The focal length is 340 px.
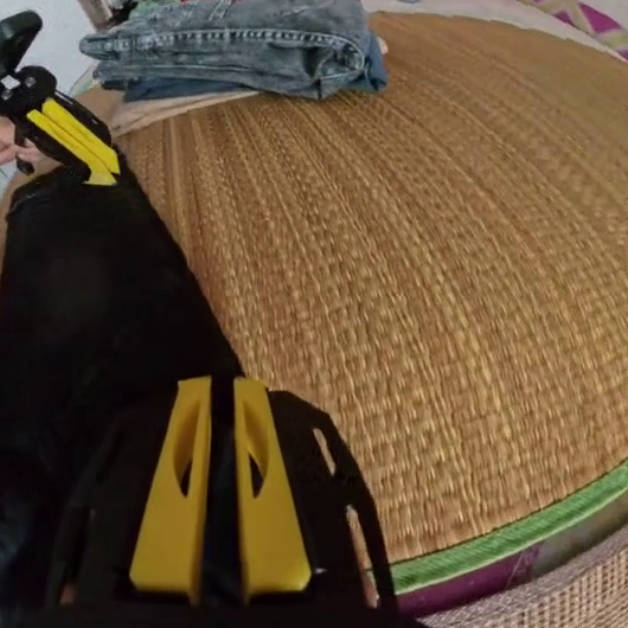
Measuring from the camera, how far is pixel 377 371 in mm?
216

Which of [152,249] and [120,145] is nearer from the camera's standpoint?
[152,249]

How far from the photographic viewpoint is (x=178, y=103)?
44.9cm

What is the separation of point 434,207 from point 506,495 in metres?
0.229

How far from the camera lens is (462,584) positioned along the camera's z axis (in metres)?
0.151

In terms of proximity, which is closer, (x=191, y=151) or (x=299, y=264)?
(x=299, y=264)

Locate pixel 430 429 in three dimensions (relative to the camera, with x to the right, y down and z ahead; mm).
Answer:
(73, 66, 194)

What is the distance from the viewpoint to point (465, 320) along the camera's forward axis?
23.3 centimetres

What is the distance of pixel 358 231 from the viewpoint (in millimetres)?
280

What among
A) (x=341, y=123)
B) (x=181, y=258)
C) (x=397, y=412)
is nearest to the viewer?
(x=397, y=412)

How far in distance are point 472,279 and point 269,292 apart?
6.04 inches

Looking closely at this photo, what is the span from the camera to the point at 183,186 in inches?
13.47

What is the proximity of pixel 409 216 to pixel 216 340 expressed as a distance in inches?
7.51

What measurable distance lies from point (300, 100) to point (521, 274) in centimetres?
34.7

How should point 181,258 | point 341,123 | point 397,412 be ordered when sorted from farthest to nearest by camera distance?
point 341,123, point 181,258, point 397,412

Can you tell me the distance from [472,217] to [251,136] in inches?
10.09

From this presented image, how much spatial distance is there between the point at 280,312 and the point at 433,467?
14.4 centimetres

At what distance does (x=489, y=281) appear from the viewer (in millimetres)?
250

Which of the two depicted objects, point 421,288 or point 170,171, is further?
point 170,171

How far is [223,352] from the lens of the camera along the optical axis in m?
0.222

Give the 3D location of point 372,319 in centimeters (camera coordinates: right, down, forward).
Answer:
(4.0, 0.3, 23.6)

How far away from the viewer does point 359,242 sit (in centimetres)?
27.4

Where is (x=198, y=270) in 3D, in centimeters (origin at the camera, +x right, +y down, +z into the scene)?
(-9.4, -3.8, 27.2)
